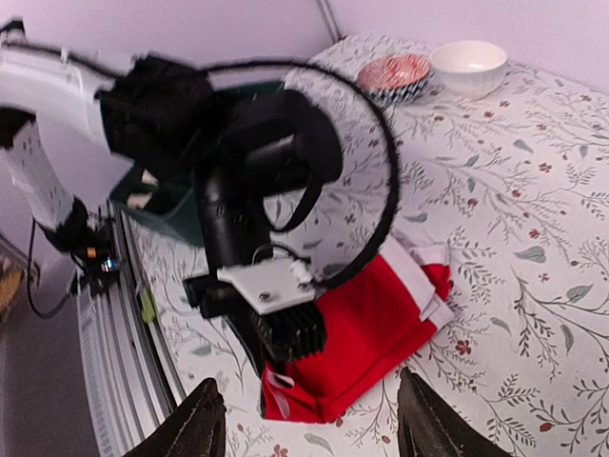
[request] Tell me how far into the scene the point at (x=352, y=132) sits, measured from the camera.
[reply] 478 millimeters.
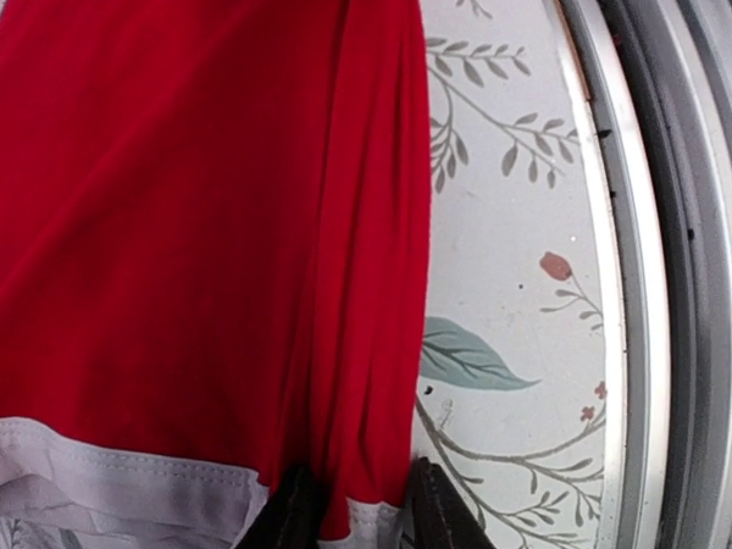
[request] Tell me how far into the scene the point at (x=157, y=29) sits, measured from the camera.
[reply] 100 millimeters.
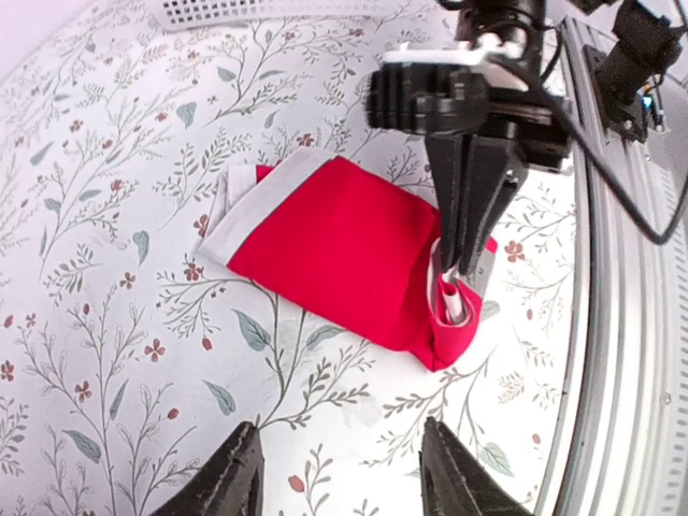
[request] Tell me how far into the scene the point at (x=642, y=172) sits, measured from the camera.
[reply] 308 millimeters.
